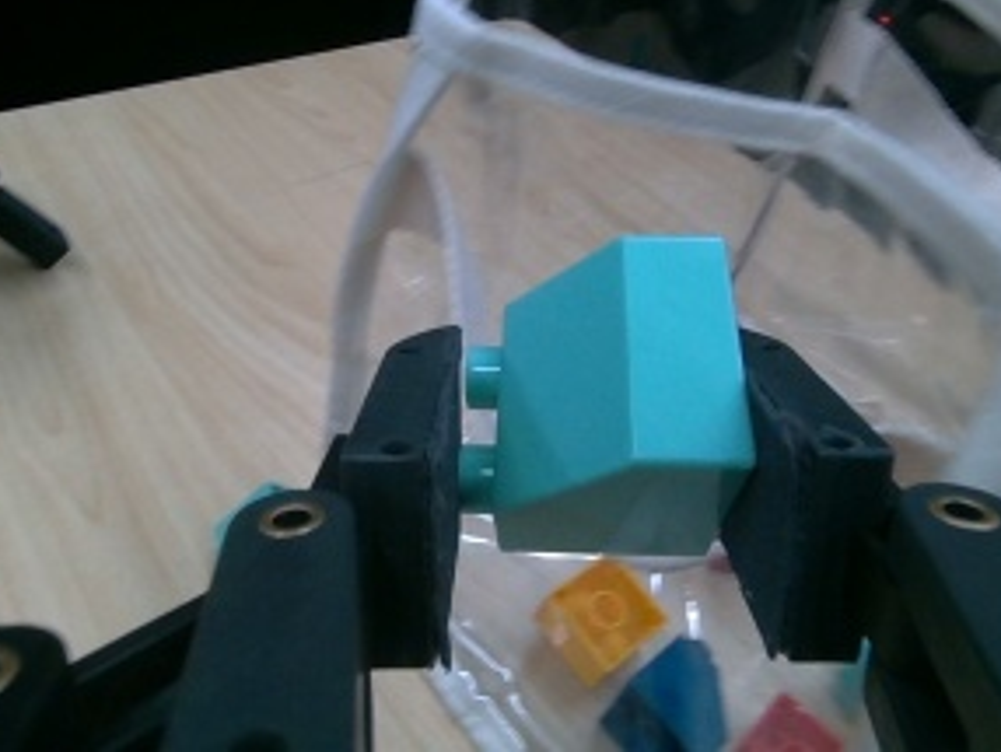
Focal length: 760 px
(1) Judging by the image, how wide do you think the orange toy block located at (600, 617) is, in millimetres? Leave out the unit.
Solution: 36
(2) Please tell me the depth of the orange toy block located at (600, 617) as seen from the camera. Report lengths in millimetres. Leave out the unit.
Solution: 259
